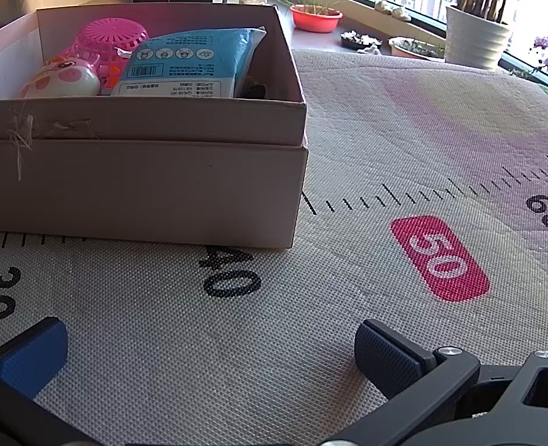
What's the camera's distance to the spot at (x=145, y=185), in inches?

7 in

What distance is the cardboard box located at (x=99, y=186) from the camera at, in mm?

164 mm

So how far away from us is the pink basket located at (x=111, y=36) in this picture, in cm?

25 cm

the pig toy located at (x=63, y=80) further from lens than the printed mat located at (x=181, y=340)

yes

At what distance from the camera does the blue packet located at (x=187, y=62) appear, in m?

0.21 m

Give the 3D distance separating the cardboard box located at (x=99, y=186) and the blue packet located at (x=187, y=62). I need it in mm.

83 mm

